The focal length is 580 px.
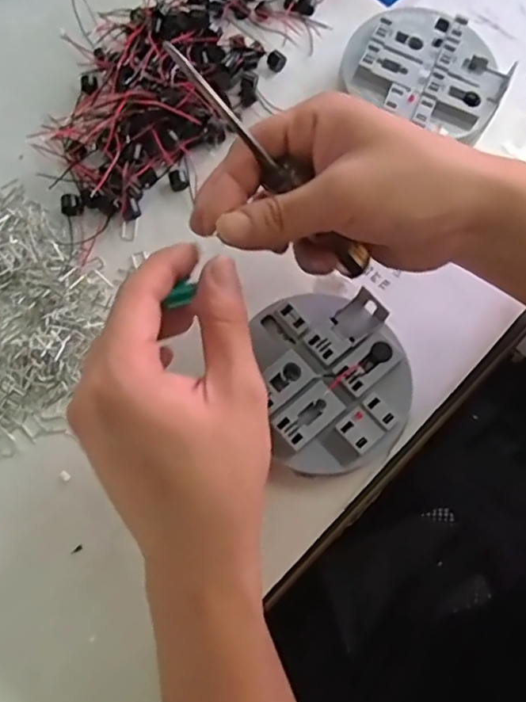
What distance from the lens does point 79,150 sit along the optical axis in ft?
1.207

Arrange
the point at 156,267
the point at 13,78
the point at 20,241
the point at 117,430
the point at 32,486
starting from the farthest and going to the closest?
the point at 13,78, the point at 20,241, the point at 32,486, the point at 156,267, the point at 117,430

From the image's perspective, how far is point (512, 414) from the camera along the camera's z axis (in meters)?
0.549

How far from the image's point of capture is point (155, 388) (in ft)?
0.732

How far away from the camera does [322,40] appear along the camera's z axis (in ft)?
1.338

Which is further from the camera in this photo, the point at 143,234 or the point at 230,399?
the point at 143,234

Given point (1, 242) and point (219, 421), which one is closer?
point (219, 421)

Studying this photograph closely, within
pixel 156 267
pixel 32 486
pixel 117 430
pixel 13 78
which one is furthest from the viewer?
pixel 13 78

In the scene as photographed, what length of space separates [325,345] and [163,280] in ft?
0.366

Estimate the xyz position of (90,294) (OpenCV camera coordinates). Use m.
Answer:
(-0.105, -0.034, 0.348)

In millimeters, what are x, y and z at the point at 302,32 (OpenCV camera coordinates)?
(28, -230, 409)

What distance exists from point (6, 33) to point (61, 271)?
189 mm

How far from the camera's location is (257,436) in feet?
0.781

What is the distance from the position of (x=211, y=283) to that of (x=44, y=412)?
0.469ft

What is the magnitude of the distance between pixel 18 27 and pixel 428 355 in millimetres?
360

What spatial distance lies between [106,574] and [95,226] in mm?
206

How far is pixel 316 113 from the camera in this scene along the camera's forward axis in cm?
25.8

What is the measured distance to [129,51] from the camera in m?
0.372

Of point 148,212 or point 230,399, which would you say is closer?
point 230,399

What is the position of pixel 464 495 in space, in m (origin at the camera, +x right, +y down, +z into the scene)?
(0.149, 0.107, 0.435)

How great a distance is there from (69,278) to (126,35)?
172mm

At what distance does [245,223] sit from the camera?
26.0cm

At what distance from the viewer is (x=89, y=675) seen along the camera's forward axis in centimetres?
29.2
